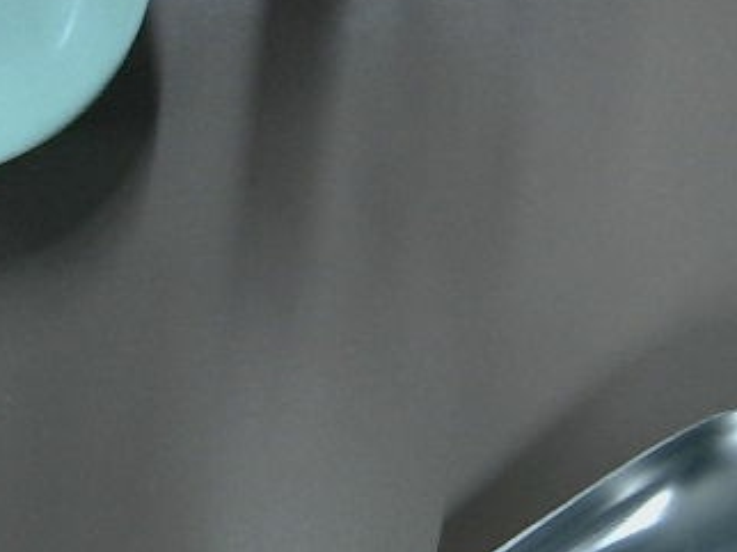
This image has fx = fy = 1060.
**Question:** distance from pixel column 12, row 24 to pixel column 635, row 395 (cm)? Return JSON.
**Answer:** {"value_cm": 22.5}

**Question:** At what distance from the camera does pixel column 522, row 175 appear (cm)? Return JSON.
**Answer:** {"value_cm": 34.0}

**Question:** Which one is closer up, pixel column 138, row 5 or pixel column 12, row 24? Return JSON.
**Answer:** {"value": "pixel column 138, row 5"}

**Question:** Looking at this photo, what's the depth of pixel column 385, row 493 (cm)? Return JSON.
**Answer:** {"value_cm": 33.3}

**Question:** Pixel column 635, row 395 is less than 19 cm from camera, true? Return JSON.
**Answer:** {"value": false}

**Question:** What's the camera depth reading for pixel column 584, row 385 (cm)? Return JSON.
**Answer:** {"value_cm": 34.0}

